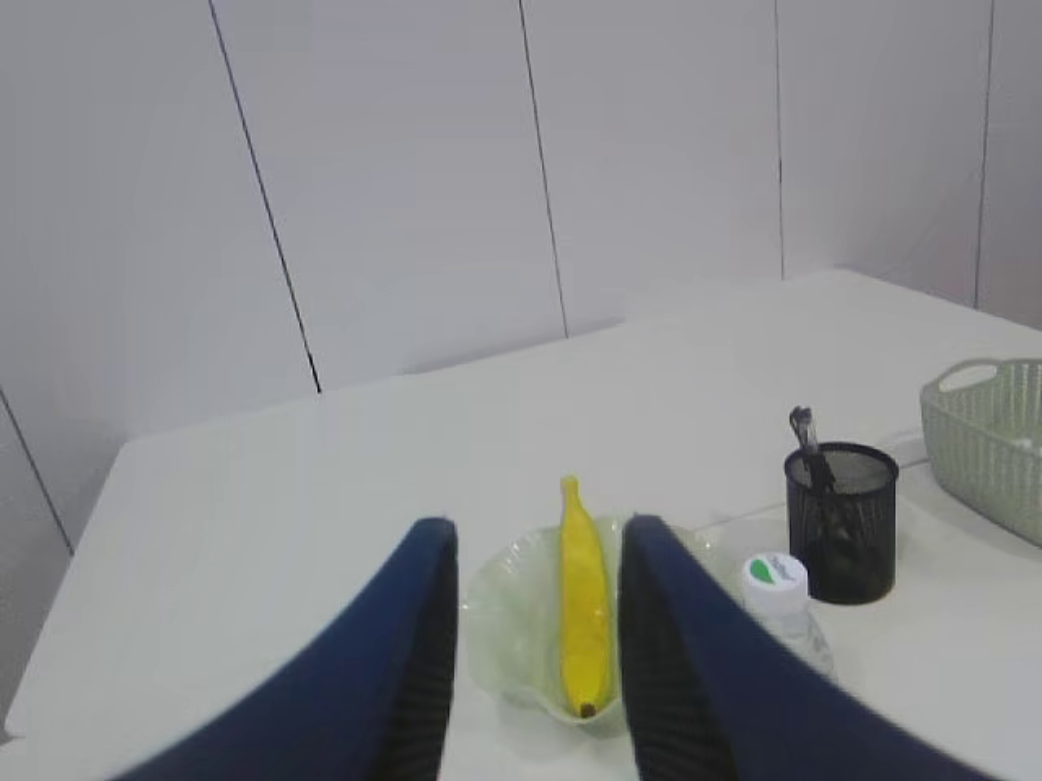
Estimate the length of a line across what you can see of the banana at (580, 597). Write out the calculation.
Physical size ≈ 3.7 cm
Edge pixels: (562, 597), (609, 597)
Size in pixels = 609 - 562 = 47 px
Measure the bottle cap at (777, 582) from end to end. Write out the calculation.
Physical size ≈ 3.1 cm
Edge pixels: (743, 587), (806, 579)
Size in pixels = √((806 - 743)² + (587 - 579)²) = 64 px
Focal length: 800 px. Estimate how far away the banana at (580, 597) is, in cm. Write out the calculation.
Depth = focal length × physical size / size in pixels = 800 × 3.7 / 47 = 63.0 cm
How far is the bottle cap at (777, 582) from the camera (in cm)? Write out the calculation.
Depth = focal length × physical size / size in pixels = 800 × 3.1 / 64 = 38.8 cm
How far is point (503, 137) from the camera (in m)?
1.176
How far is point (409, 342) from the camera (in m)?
1.254
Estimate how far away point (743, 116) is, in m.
1.272
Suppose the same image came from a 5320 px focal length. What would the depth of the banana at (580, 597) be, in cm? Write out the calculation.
Depth = focal length × physical size / size in pixels = 5320 × 3.7 / 47 = 418.8 cm
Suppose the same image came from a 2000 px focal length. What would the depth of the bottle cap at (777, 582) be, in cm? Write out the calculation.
Depth = focal length × physical size / size in pixels = 2000 × 3.1 / 64 = 96.9 cm
